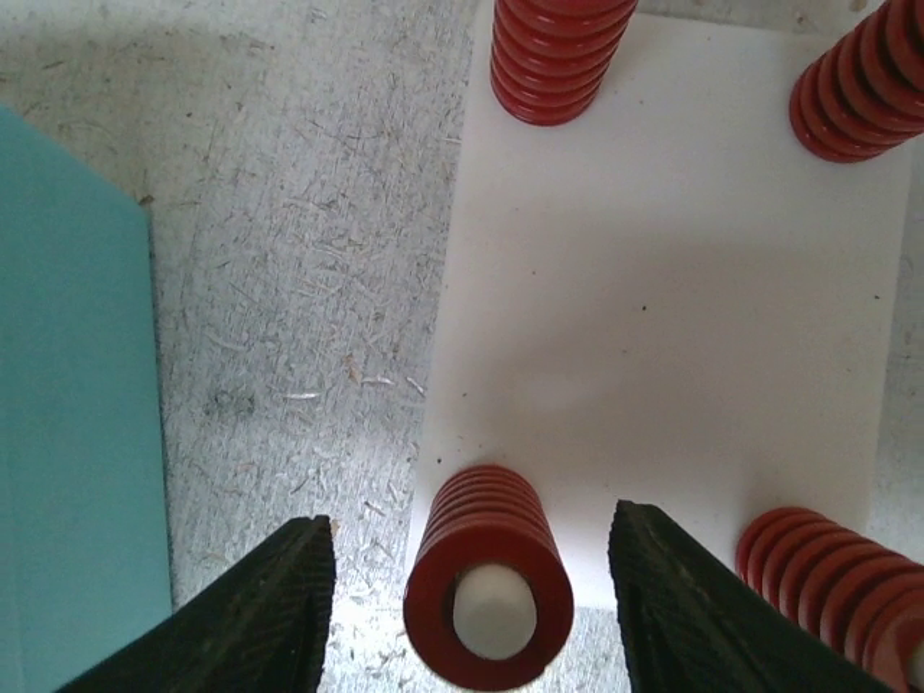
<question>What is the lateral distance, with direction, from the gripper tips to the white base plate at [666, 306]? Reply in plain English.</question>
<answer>Best guess: 57 millimetres to the right.</answer>
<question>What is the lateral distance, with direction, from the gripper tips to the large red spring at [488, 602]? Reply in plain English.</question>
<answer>Best guess: 4 millimetres to the right.</answer>
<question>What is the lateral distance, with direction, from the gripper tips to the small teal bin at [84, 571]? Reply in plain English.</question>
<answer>Best guess: 83 millimetres to the left.</answer>
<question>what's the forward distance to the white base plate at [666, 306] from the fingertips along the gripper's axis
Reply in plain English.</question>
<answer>About 79 millimetres.</answer>
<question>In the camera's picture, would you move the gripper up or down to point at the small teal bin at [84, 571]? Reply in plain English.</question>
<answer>Direction: down.</answer>
